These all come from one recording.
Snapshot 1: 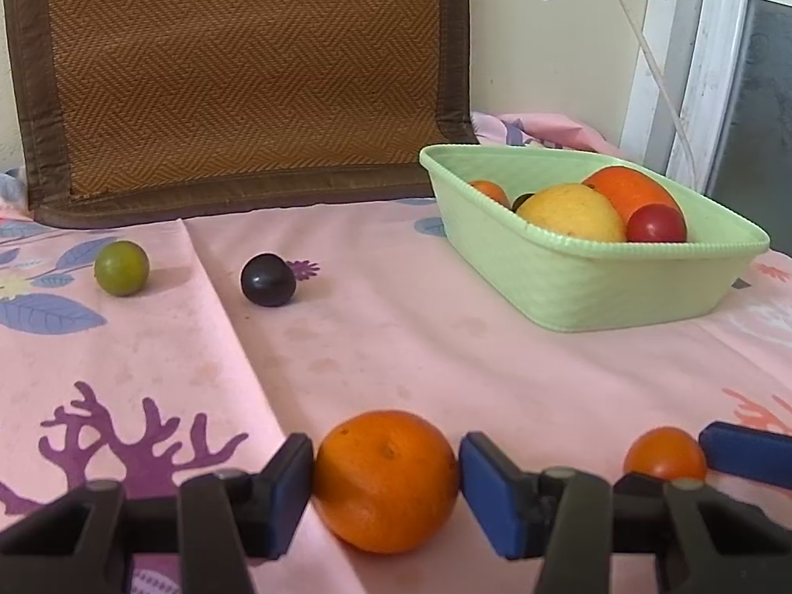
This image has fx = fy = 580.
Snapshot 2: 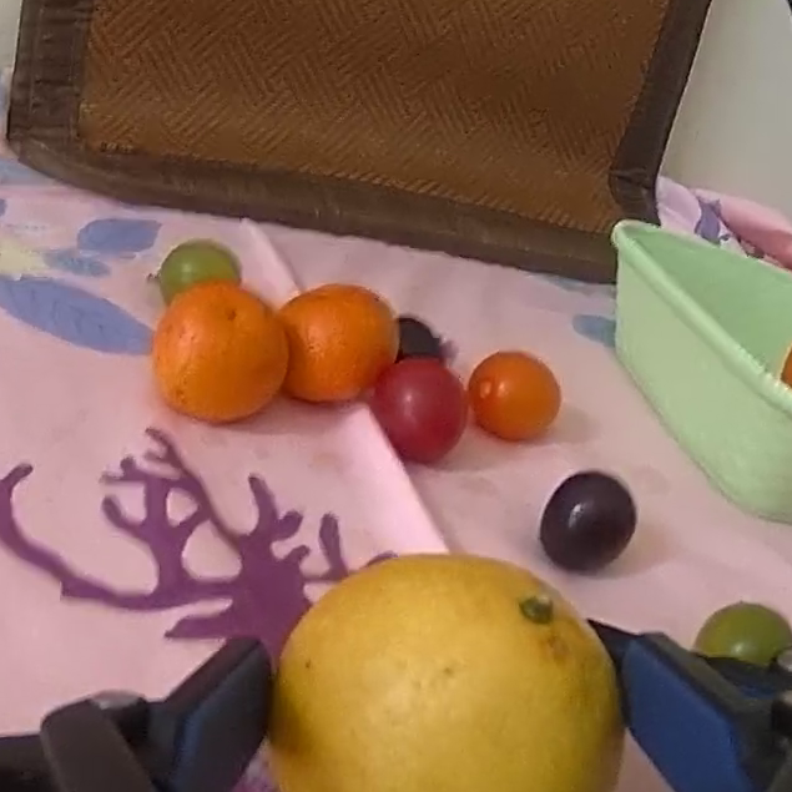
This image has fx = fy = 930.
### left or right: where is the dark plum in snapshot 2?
Right.

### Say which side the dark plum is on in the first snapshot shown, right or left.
Left.

